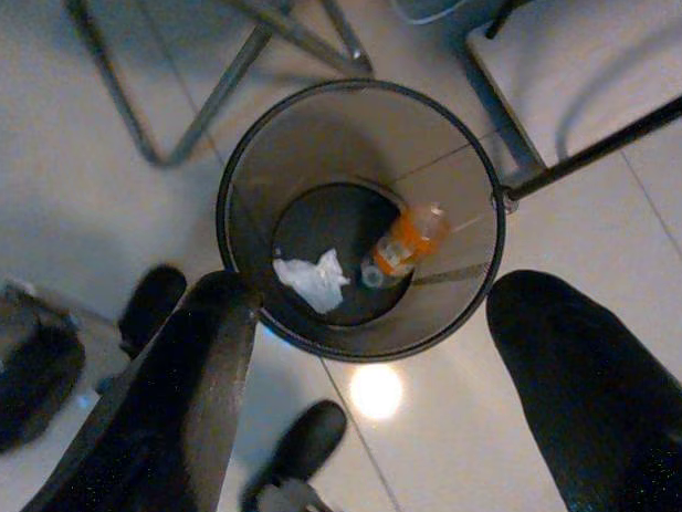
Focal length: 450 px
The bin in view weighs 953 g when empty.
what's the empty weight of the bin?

The bin weighs 953 g when empty.

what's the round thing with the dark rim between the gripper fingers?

a trash bin

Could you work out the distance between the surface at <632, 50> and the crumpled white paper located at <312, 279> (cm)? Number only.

53.4

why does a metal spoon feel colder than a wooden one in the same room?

Metal conducts heat away from your hand faster than wood does.

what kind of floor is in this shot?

It's a pale, shiny tiled floor.

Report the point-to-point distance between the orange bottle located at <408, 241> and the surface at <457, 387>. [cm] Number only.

23.7

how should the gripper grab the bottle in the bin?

gently, around its middle

